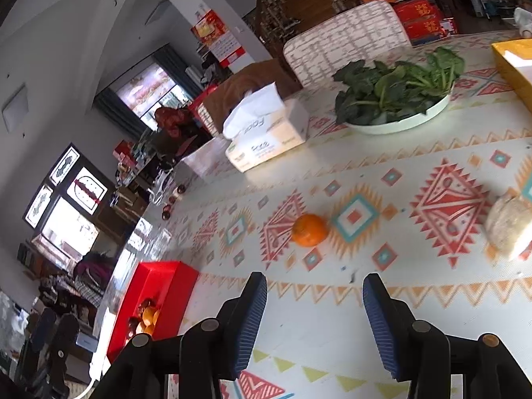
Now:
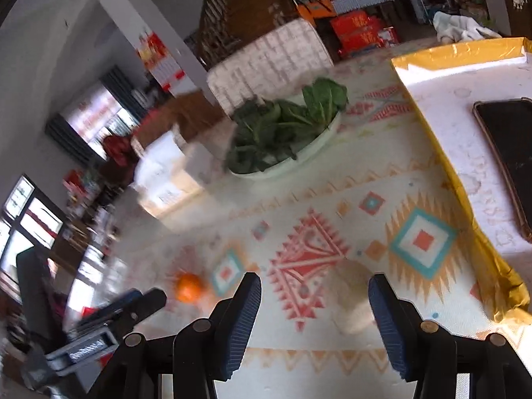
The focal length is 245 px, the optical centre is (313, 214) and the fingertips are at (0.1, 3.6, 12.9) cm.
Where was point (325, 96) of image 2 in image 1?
[447, 64]
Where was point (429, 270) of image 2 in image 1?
out of view
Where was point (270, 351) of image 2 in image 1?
[421, 289]
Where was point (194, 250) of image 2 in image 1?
[305, 198]
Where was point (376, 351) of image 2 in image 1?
[525, 279]
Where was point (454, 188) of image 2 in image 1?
out of view
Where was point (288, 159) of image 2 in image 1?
[417, 115]
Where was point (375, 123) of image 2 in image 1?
[484, 96]
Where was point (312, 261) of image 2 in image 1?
[456, 203]
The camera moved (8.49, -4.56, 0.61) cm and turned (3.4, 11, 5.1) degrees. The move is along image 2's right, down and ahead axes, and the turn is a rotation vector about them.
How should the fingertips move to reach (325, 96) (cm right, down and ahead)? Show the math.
Match in image 1: (447, 64)
Lens distortion: too large to triangulate
Depth ≈ 24.6 cm
Right of the camera ≈ 1.4 cm
Down from the camera ≈ -13.0 cm
Offset = (right, down, depth) - fingertips = (1.4, -13.0, 24.6) - (0.1, 3.6, 12.9) = (1.3, -16.6, 11.7) cm
Between the fingers? no
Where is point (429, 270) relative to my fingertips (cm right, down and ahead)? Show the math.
Match in image 1: out of view, so can't triangulate
Depth ≈ 14.8 cm
Right of the camera ≈ 7.8 cm
Down from the camera ≈ 3.7 cm
Offset = (right, down, depth) - fingertips = (7.8, 3.7, 14.8) - (0.1, 3.6, 12.9) = (7.7, 0.1, 1.9) cm
Between the fingers? no
